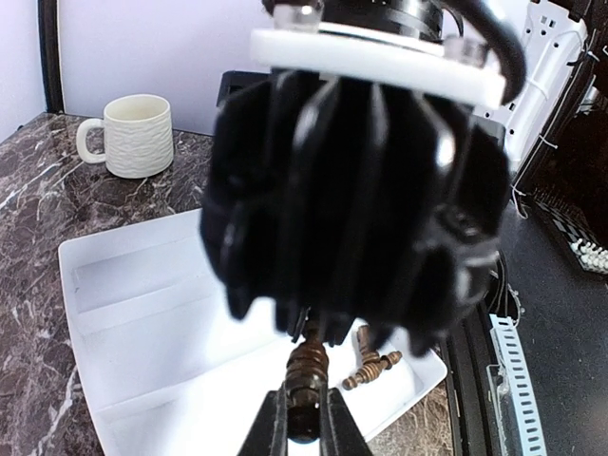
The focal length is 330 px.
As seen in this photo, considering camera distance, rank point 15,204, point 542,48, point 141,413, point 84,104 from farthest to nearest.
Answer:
point 84,104 > point 15,204 > point 542,48 > point 141,413

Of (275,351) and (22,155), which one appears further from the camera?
(22,155)

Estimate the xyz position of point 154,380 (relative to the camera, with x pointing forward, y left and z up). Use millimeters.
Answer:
(222, 112, -119)

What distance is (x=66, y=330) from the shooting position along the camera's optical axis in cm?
23.2

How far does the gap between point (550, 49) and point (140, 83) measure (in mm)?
639

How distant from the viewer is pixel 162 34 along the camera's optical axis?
46.9cm

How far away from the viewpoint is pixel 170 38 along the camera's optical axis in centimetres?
47.2

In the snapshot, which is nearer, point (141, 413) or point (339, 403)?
point (339, 403)

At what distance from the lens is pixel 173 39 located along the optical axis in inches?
18.66

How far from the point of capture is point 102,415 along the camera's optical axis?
17.7 centimetres

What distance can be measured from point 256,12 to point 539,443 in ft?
2.270

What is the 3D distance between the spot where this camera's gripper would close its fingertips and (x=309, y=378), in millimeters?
10

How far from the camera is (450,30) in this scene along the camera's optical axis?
0.364 metres

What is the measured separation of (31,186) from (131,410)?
0.343 m

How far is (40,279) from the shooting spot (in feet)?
0.843

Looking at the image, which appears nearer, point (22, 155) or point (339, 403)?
point (339, 403)

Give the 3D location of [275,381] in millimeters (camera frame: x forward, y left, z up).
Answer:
(246, 17, -124)

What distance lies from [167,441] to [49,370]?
0.119 meters

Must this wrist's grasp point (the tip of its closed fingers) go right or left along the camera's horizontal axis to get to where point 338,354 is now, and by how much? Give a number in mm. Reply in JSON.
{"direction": "right", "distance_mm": 36}

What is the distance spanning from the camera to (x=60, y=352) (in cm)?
21.5

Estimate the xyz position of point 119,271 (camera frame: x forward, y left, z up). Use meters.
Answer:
(0.284, 0.172, -0.041)

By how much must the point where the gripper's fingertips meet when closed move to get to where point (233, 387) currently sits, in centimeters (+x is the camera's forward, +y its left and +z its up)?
(14.3, 5.2, -7.1)

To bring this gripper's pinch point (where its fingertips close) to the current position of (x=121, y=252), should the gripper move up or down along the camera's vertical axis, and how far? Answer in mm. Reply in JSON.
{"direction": "up", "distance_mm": 31}

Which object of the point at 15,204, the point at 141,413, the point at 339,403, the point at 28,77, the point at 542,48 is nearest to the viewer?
the point at 339,403

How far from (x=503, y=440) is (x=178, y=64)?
2.305ft

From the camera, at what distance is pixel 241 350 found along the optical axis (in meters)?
0.262

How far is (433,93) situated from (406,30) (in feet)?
0.267
